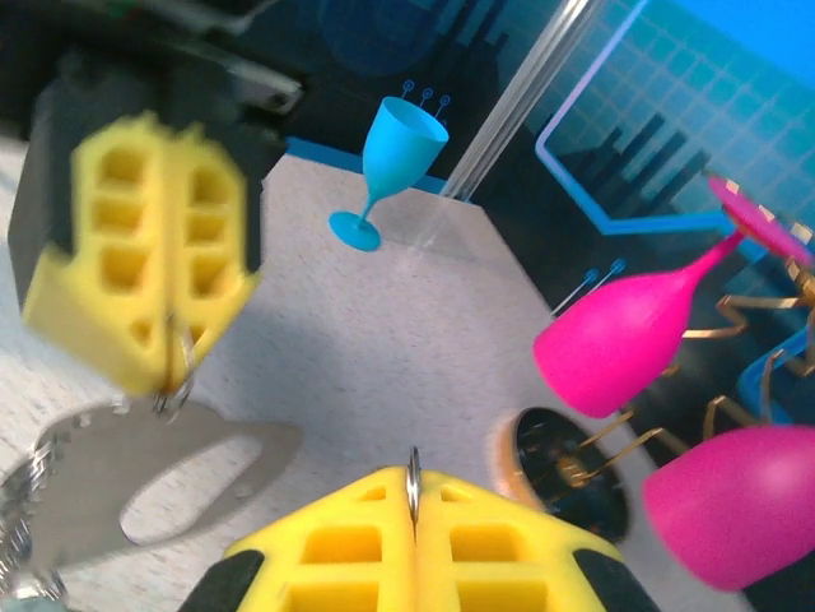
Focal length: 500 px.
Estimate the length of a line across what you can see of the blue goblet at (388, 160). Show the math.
Real size ≈ 18.4 cm
Edge pixels: (339, 237), (422, 109)
Size in the image = √((422 − 339)² + (237 − 109)²) = 153 px
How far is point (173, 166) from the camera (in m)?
0.122
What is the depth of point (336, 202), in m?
0.679
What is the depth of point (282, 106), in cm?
16.7
